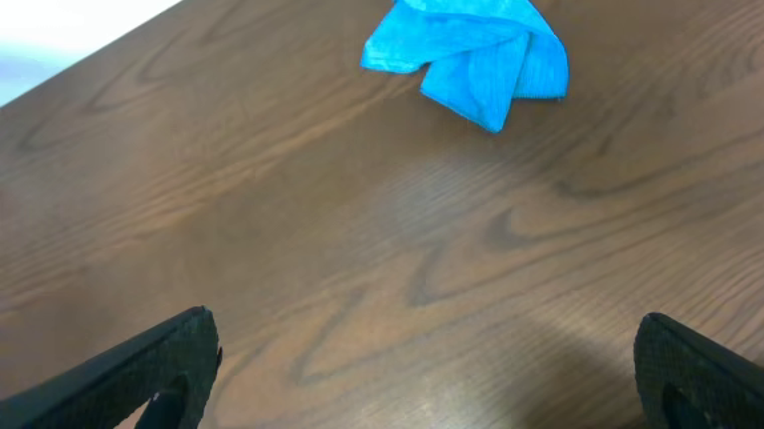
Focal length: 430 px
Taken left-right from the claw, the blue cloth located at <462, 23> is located 4.1cm right.
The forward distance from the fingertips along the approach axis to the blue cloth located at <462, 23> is 43.4cm.
